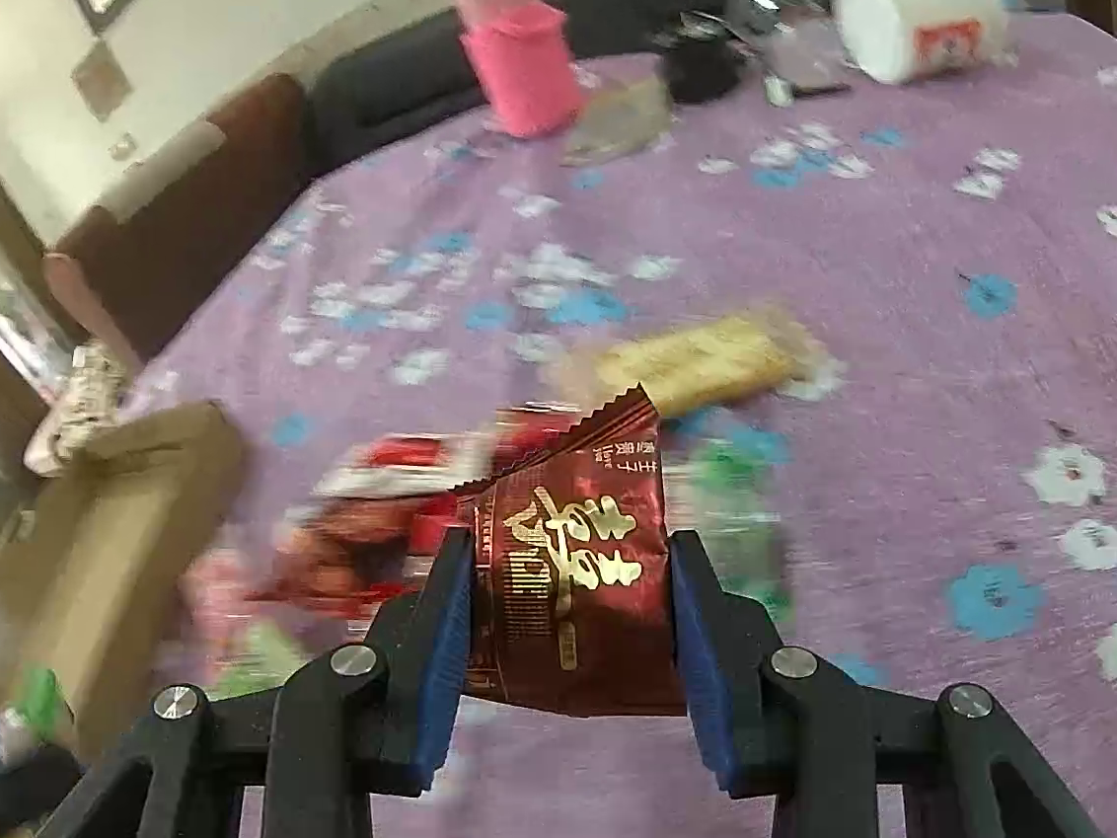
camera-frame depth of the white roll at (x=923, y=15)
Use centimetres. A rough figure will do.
Along the camera's viewing axis, the white roll at (x=923, y=15) is 28 centimetres out.
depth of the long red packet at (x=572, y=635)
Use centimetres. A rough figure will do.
Along the camera's viewing axis, the long red packet at (x=572, y=635) is 10 centimetres out.
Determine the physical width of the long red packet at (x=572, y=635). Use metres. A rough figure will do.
The true width of the long red packet at (x=572, y=635) is 0.03 metres.
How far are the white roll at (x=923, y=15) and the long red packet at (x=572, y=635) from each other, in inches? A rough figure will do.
As the crow flies, the white roll at (x=923, y=15) to the long red packet at (x=572, y=635) is 16 inches.
